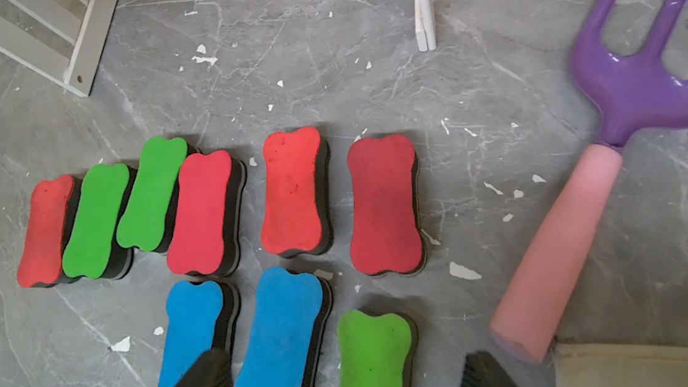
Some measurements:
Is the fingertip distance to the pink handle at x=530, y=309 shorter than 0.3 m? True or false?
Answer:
True
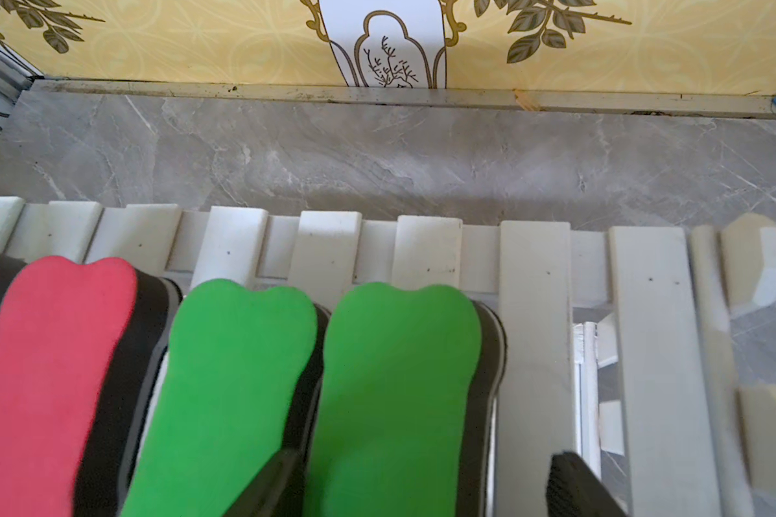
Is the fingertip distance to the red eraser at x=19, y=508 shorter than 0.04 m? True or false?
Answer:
False
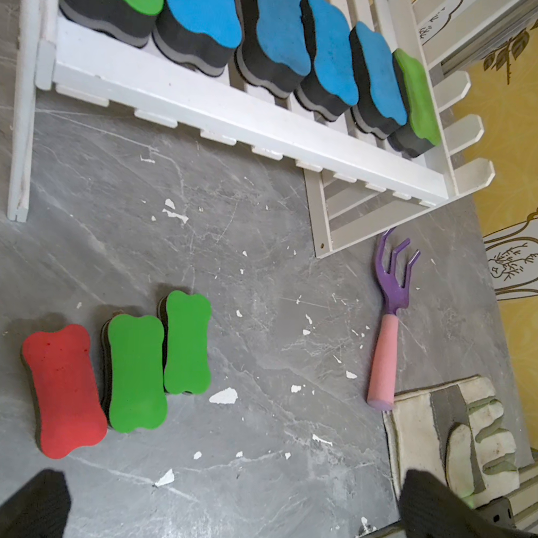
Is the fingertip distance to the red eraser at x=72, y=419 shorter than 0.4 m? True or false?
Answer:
True
